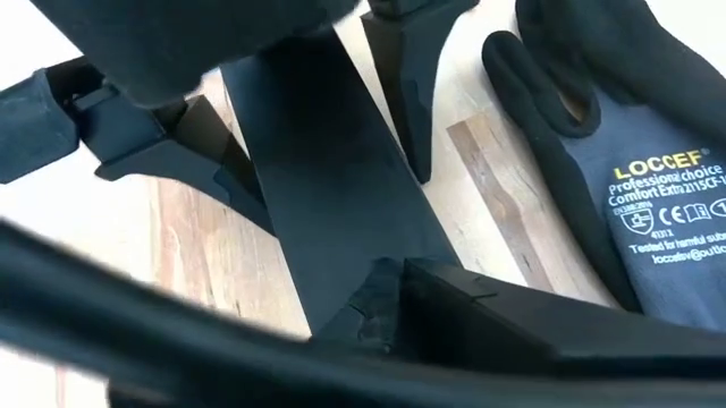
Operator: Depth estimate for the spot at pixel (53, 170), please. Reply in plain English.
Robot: Maybe 22.4 centimetres.
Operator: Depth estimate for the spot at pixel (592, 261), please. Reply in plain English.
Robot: Maybe 13.9 centimetres.
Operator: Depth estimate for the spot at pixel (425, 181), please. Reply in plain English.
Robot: Maybe 16.4 centimetres.
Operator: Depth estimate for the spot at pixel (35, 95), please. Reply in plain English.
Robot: Maybe 10.1 centimetres.
